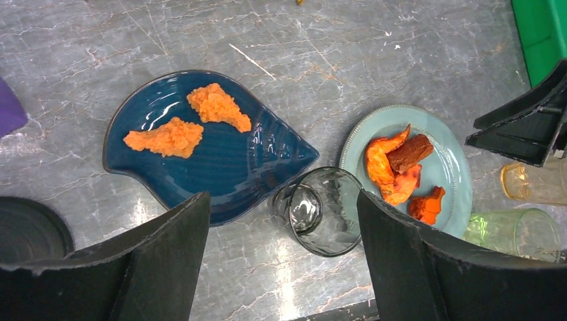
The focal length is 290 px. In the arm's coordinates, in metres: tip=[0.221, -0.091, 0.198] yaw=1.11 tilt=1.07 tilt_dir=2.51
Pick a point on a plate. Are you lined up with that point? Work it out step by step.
Plate: pixel (239, 166)
Where the gripper would land if lowered straight down: (236, 205)
Gap right in the picture ≈ 0.002 m
Gap up in the picture ≈ 0.042 m
Picture right, in the arm's axes = (cos(yaw), sin(yaw)) = (cos(1.11), sin(1.11)) = (0.445, 0.896)
Picture up, in the arm's axes = (-sin(yaw), cos(yaw)) = (-0.896, 0.445)
Move = gap right × picture right + gap up × picture up = 0.002 × (0.445, 0.896) + 0.042 × (-0.896, 0.445) = (-0.037, 0.020) m
Goal = tip + move = (0.221, -0.091) + (-0.037, 0.020) = (0.184, -0.071) m
Length of the move = √((-0.037)² + 0.020²) = 0.042 m
Lined up (within 0.02 m)? 0.042 ≥ 0.02, so no
